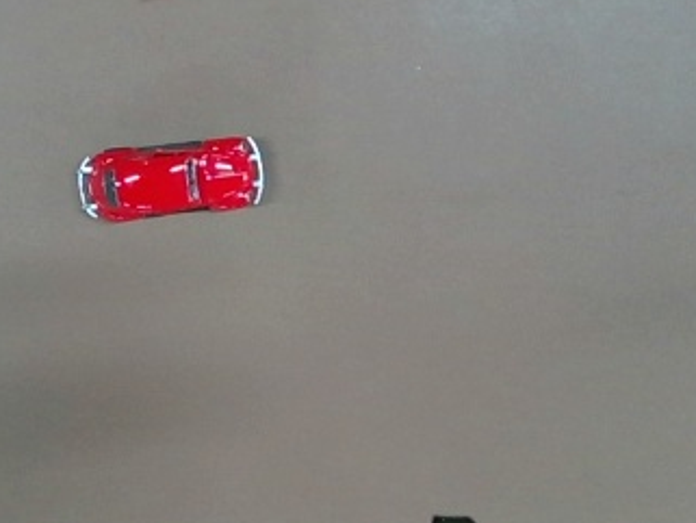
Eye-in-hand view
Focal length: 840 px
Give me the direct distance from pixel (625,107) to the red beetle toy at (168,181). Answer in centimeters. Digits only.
29.1
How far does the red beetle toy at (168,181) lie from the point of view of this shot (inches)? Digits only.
20.1
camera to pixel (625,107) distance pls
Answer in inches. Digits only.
21.6
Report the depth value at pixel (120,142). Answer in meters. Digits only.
0.527
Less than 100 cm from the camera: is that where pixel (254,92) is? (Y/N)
Y.
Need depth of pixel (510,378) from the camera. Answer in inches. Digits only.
22.9
